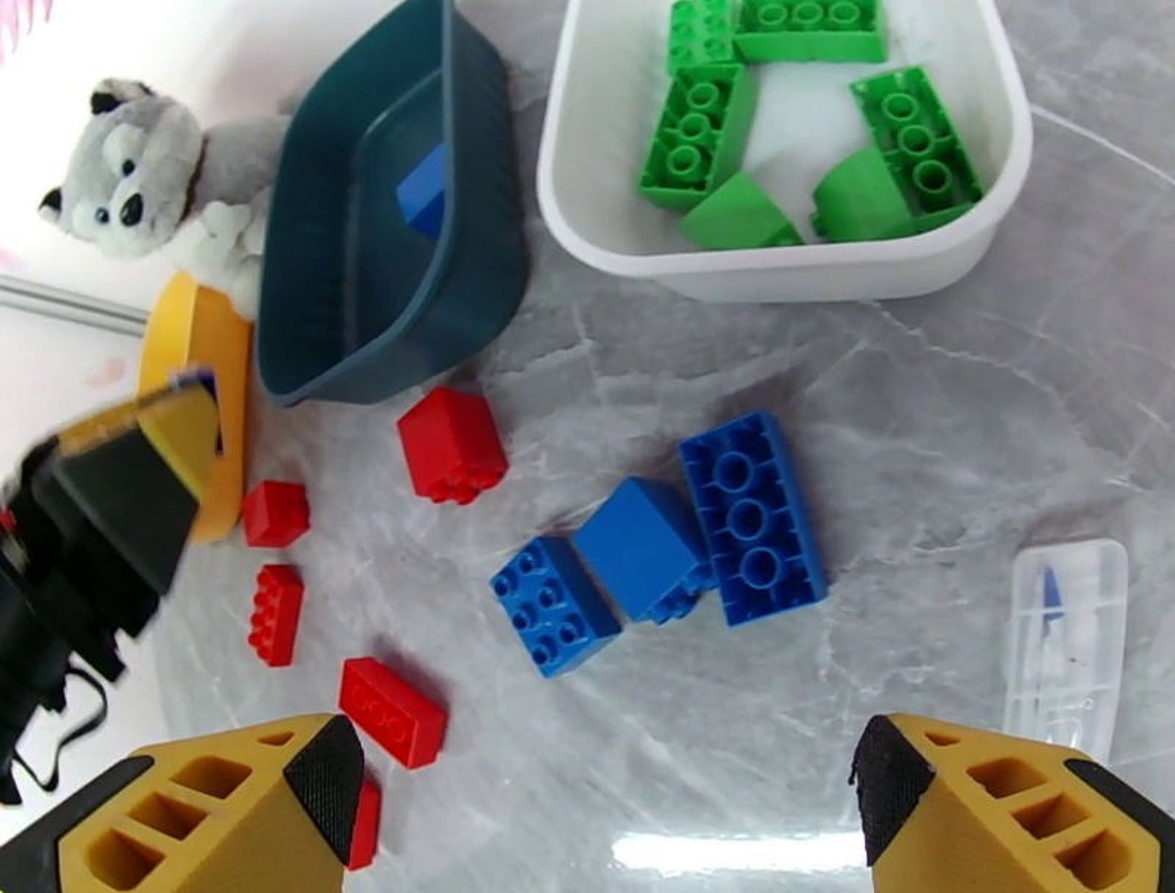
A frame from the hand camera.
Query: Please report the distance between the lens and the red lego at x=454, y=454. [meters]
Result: 0.252
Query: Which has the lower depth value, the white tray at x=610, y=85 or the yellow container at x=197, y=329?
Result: white tray
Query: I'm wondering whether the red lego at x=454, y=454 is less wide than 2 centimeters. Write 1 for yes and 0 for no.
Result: 0
